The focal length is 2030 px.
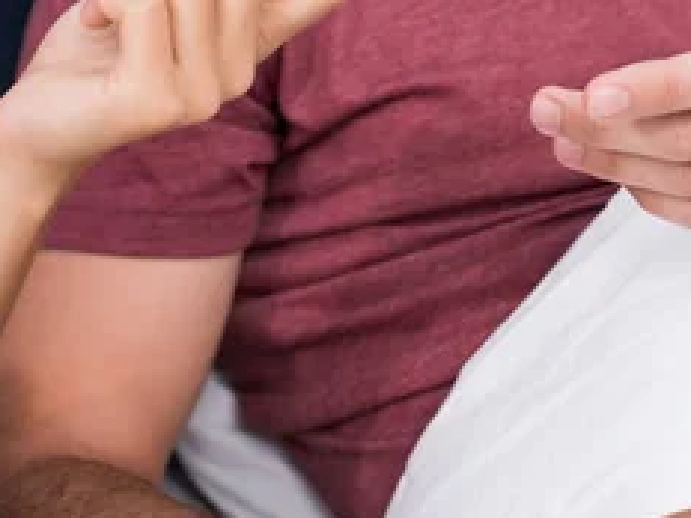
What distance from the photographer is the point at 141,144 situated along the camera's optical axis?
3.77 feet

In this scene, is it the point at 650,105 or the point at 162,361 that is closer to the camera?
the point at 650,105

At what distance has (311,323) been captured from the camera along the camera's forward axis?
123 cm

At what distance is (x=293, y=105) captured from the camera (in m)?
1.20

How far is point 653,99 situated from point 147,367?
0.38 meters

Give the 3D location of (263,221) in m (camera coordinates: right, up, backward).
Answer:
(-0.05, 0.02, -1.25)

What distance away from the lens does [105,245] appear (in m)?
1.15

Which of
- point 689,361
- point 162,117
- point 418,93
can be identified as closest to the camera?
point 162,117

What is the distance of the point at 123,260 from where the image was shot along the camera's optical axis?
3.80 ft

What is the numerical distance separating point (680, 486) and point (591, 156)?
167 mm

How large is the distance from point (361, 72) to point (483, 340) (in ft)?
0.58

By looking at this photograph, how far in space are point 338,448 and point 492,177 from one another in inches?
7.5

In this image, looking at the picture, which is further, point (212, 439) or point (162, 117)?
point (212, 439)

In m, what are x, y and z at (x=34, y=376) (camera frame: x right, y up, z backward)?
(-0.17, -0.06, -1.14)

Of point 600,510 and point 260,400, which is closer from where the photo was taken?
point 600,510

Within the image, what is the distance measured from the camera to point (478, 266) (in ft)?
3.99

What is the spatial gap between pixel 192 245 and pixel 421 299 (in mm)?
145

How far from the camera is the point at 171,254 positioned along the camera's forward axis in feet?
3.81

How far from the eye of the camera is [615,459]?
1.01 meters

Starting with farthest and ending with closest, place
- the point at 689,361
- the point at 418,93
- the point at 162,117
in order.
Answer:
the point at 418,93 > the point at 689,361 > the point at 162,117

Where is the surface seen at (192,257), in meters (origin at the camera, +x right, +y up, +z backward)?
(-0.09, 0.00, -1.17)

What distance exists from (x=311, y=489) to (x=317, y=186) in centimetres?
20

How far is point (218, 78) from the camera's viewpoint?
863 mm
